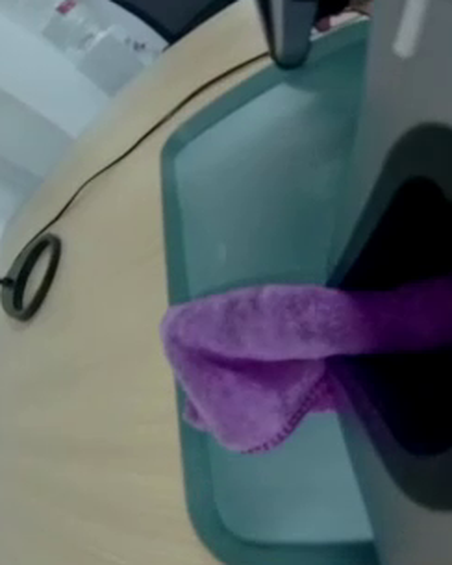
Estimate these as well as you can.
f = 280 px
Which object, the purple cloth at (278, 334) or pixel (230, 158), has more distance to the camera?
Pixel (230, 158).
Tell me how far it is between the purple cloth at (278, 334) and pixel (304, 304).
Roughly 15 millimeters.
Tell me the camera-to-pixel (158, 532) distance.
Roughly 114 millimeters.
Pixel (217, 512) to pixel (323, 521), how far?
Roughly 53 millimeters.
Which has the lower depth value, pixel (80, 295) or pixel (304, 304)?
Pixel (304, 304).
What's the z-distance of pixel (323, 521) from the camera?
Roughly 88 millimeters.
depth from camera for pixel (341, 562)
Roughly 72 millimeters.
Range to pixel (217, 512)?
Roughly 108 millimeters.
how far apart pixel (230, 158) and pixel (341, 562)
Roughly 254 millimeters.
